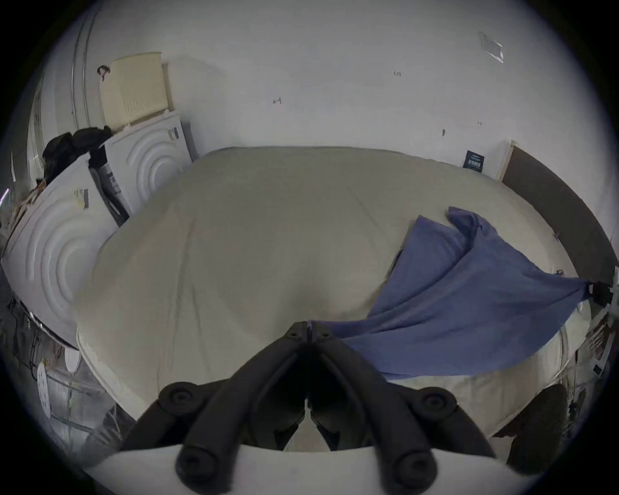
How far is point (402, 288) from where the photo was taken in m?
0.264

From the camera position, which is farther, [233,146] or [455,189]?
[233,146]

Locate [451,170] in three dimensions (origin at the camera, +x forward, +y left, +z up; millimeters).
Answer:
(729, -754, 416)

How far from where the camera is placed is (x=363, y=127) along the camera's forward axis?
0.840 metres

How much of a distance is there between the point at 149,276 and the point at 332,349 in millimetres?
428

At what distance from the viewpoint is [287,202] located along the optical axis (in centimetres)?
45.3

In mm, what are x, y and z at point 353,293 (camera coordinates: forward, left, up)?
(273, -68, -69)

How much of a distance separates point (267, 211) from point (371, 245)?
25.1 centimetres

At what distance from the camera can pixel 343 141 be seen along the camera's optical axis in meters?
0.909

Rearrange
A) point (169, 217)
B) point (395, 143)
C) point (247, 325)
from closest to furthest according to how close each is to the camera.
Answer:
point (247, 325) → point (169, 217) → point (395, 143)

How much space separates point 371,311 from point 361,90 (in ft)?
3.386

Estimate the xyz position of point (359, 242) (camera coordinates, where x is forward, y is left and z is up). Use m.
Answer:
(0.346, -0.096, 0.011)

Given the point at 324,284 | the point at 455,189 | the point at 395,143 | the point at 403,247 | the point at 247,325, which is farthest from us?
the point at 395,143

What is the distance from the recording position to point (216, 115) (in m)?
0.833

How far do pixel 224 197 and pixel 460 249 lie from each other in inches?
24.19

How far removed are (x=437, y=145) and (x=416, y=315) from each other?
111.8 centimetres

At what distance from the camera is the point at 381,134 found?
2.777 feet

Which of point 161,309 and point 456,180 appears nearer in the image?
point 161,309

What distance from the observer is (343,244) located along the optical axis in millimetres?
345

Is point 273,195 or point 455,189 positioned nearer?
point 273,195

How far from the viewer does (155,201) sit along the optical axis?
52.6cm

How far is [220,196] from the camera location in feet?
1.622

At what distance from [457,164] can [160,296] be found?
5.020ft
